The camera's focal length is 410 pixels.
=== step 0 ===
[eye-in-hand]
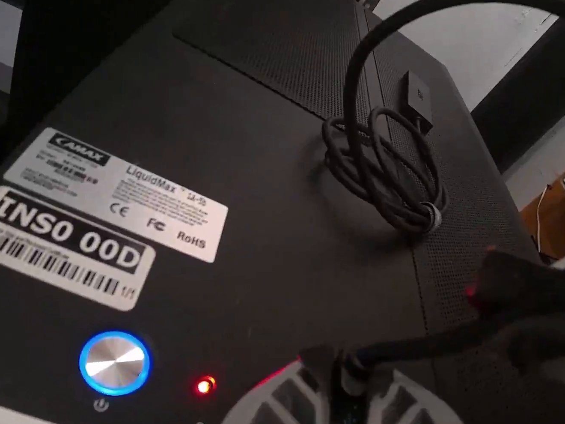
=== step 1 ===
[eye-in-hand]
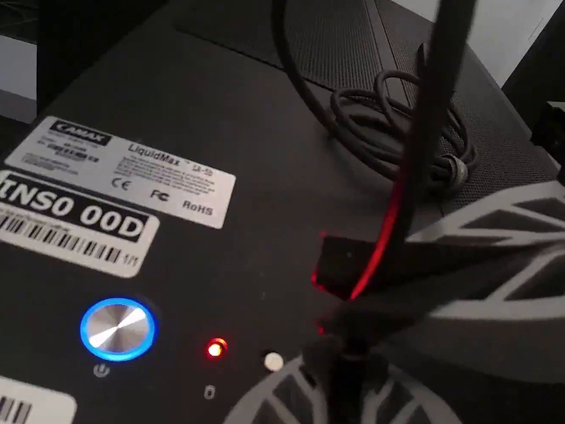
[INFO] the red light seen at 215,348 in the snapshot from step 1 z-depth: 10.7 centimeters
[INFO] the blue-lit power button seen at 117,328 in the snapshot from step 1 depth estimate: 9.8 centimeters
